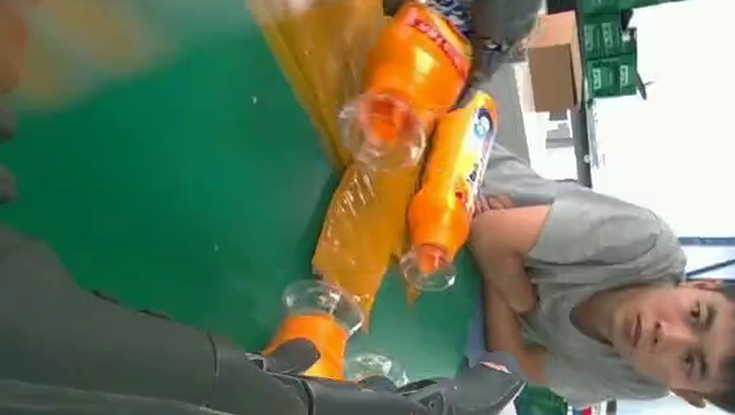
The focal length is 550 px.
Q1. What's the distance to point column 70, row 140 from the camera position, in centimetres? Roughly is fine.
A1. About 26 cm.

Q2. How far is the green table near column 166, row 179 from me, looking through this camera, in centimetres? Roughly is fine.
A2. About 31 cm.

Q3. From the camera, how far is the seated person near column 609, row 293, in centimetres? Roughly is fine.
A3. About 78 cm.

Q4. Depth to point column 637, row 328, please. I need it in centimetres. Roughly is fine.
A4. About 70 cm.

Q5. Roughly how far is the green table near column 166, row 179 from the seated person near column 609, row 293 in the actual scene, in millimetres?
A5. About 680 mm.

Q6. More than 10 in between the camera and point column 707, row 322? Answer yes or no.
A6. Yes.

